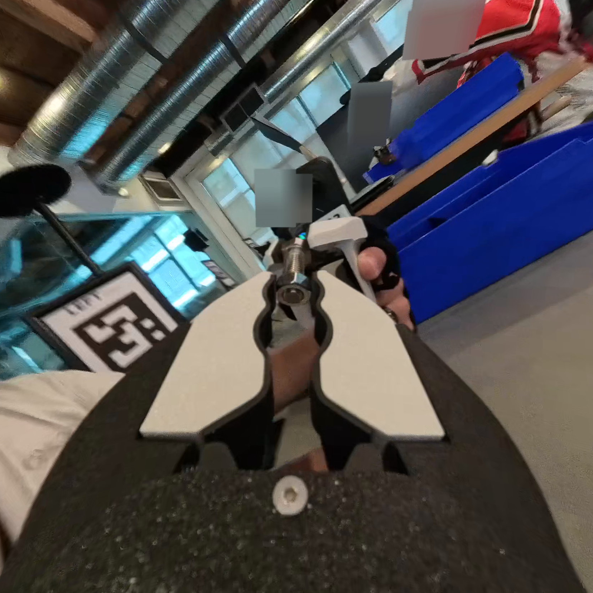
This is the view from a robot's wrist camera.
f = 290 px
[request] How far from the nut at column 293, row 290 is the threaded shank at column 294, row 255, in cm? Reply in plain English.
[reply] That's roughly 2.3 cm.
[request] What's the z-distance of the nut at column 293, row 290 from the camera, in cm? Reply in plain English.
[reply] Approximately 13.7 cm.
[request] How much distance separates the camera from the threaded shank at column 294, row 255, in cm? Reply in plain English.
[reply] Around 15.1 cm.
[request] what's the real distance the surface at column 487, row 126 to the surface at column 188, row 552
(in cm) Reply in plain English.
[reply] Approximately 85.4 cm.
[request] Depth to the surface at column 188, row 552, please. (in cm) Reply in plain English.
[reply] Its depth is about 4.3 cm.
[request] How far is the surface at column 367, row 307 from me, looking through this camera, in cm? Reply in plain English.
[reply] It's about 10.2 cm away.
